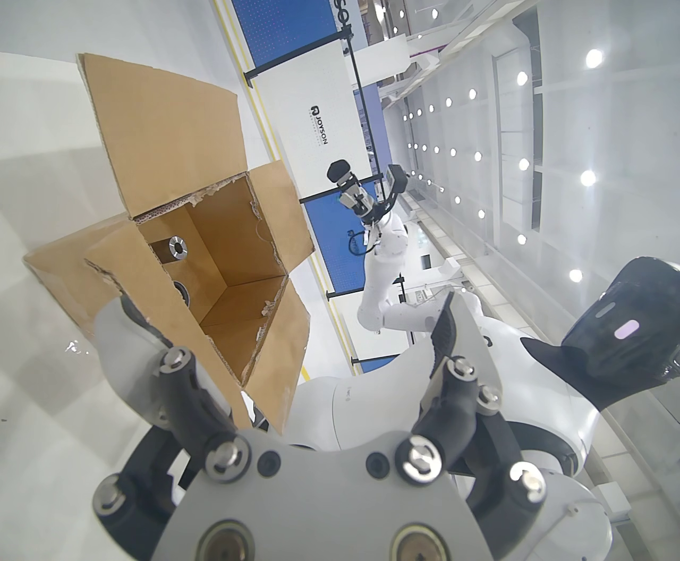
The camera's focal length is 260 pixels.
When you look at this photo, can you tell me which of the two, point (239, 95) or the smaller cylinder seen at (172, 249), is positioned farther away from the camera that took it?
point (239, 95)
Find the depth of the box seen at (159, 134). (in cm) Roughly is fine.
24
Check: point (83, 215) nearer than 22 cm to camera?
no
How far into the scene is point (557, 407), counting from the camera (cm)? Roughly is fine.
37
